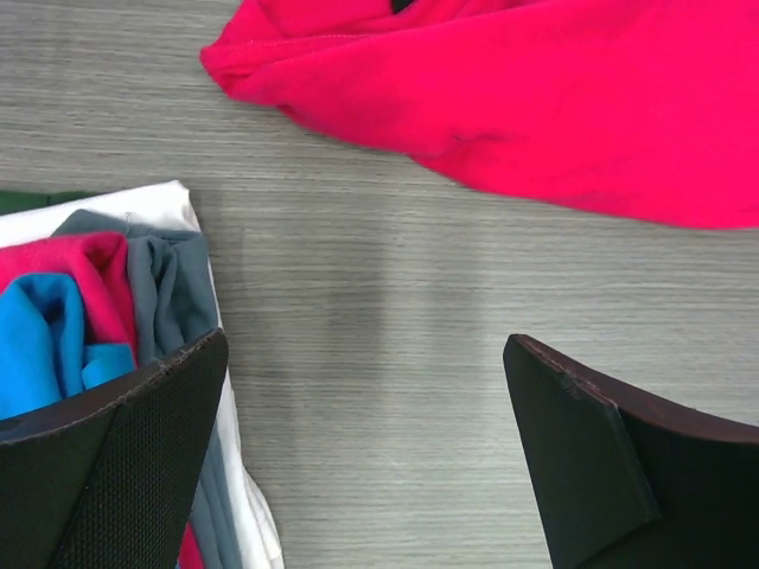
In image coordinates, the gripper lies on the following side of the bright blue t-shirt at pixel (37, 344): right.
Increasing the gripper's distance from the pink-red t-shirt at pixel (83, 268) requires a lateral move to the right.
